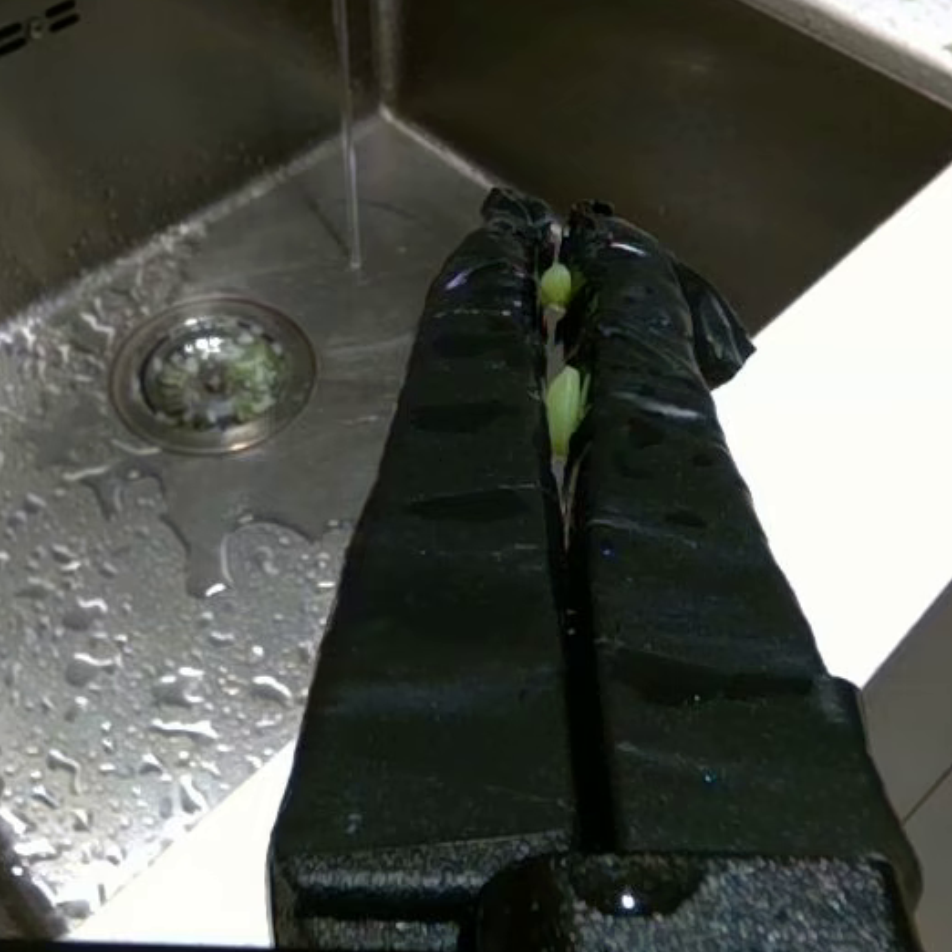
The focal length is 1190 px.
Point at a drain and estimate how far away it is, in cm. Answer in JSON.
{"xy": [210, 372], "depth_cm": 69.7}
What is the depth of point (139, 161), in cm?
71.2
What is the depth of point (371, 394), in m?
0.692
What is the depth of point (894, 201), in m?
0.585
